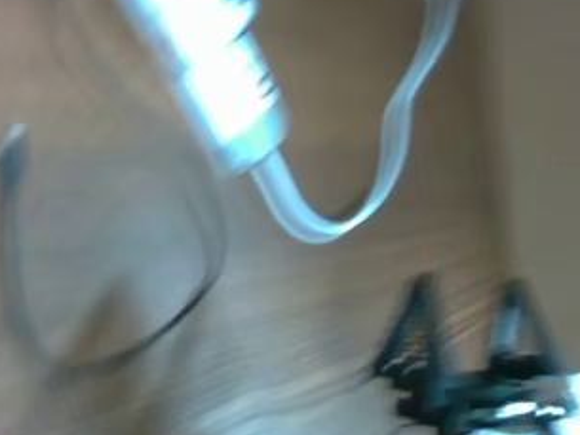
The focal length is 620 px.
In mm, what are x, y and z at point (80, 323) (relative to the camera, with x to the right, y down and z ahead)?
(-144, 74, 425)

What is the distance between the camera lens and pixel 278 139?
53.9 cm

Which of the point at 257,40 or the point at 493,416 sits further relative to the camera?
the point at 257,40

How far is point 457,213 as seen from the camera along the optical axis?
2.661 feet

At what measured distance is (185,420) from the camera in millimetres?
484

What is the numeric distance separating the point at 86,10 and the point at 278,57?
7.62 inches

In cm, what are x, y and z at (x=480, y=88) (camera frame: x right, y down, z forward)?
(27.0, -18.4, 87.6)

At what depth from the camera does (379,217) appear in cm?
68.3

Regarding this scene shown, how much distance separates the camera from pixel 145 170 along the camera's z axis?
0.471m

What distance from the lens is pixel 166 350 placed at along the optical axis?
47.6 cm

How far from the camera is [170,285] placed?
1.576 feet

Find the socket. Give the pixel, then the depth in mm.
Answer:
(194,42), 462 mm

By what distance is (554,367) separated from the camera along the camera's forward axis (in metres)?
0.444

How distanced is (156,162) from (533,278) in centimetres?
62.9

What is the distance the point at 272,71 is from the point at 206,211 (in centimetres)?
15.6

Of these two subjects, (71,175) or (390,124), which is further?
(390,124)

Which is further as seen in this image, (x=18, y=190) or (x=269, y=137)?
(x=269, y=137)

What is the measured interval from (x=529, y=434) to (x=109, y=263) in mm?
307
